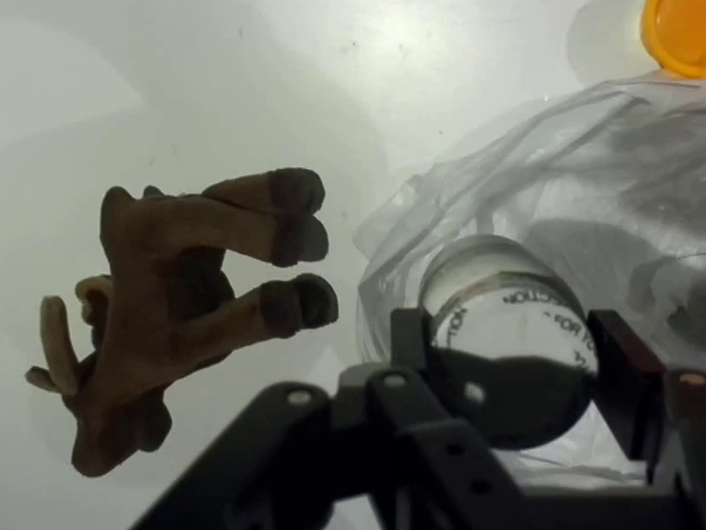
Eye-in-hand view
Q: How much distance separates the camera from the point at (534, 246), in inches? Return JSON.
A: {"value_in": 13.3}
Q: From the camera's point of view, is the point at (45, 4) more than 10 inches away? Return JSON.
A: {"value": true}
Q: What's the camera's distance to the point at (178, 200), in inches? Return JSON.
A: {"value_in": 13.7}
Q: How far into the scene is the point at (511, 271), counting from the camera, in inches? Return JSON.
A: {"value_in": 6.2}
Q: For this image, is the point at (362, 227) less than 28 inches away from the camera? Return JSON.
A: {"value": true}
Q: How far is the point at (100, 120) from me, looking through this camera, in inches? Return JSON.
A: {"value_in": 15.7}
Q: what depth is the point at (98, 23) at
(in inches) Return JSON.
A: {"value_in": 15.0}
